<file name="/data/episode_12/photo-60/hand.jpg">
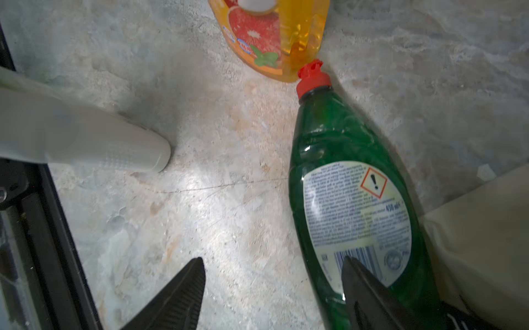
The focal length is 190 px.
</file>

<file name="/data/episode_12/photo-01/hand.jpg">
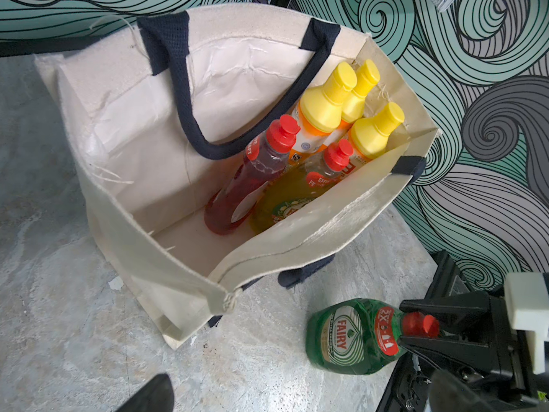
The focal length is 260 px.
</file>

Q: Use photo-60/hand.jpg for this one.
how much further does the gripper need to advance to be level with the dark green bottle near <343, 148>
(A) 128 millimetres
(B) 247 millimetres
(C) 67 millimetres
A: C
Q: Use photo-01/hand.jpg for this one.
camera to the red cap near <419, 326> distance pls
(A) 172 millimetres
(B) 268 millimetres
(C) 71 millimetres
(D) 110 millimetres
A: B
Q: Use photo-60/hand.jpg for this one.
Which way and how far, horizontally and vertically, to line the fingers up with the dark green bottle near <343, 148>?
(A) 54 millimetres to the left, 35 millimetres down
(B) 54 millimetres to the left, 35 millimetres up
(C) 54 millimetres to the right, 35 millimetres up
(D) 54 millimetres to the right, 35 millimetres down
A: C
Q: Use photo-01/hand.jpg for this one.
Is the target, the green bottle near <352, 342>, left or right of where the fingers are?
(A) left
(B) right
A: B
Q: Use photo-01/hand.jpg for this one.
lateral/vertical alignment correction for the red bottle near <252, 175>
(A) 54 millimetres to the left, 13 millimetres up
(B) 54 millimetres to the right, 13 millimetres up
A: A
